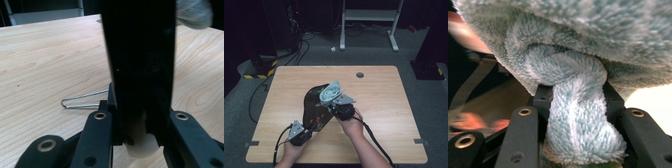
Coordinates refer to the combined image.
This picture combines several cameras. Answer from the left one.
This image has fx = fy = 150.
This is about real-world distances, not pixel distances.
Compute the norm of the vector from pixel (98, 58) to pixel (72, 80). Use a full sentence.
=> From pixel (98, 58) to pixel (72, 80) it is 77mm.
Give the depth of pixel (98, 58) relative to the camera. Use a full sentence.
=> The picture puts pixel (98, 58) at a depth of 280mm.
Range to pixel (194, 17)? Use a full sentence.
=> From where the picture was taken, pixel (194, 17) is about 130mm away.
